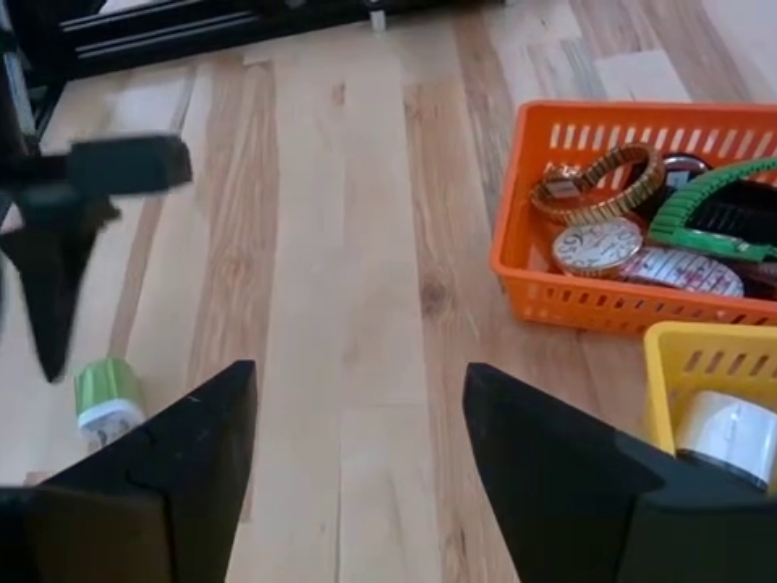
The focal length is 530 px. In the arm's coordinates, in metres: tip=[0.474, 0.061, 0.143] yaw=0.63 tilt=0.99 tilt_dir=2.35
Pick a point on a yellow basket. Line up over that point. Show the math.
Yellow basket: pixel (758, 363)
Spot straight below the gripper: (416, 531)
Offset right in the picture: about 0.138 m
Offset up in the picture: about 0.045 m
Picture right, in the arm's axes = (cos(yaw), sin(yaw)) = (cos(0.63), sin(0.63)) = (0.808, 0.589)
Picture up, in the arm's axes = (-sin(yaw), cos(yaw)) = (-0.589, 0.808)
Move = offset right * picture right + offset up * picture up = 0.138 * (0.808, 0.589) + 0.045 * (-0.589, 0.808) = (0.085, 0.118) m
New position = tip + move = (0.474, 0.061) + (0.085, 0.118) = (0.559, 0.179) m
Length of the move = sqrt(0.085^2 + 0.118^2) = 0.145 m
Lined up to begin with (within 0.02 m)? 0.145 >= 0.02, so no
